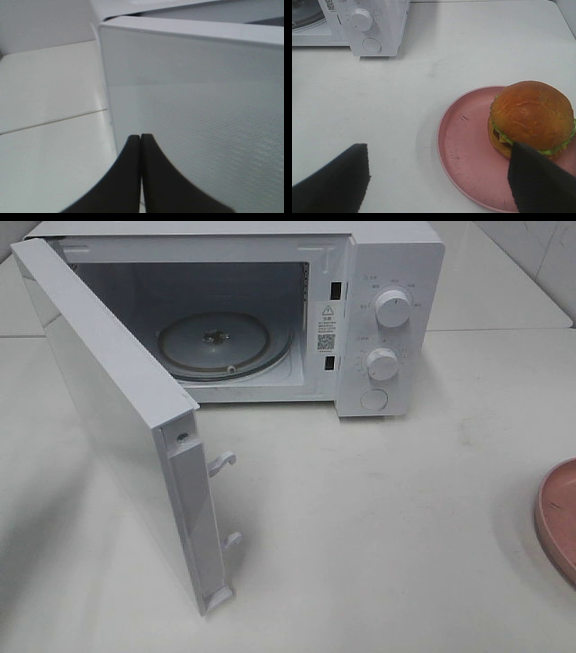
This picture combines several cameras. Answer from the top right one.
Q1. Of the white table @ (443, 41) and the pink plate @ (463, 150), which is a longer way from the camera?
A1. The white table.

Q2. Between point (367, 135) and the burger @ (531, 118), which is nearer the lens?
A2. The burger @ (531, 118).

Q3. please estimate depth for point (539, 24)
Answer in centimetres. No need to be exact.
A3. Approx. 59 cm.

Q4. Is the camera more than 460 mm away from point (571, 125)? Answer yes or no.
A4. No.

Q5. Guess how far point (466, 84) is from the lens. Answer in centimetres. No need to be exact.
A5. Approx. 48 cm.

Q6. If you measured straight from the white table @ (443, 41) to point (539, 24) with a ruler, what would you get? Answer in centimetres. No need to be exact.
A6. Approx. 24 cm.

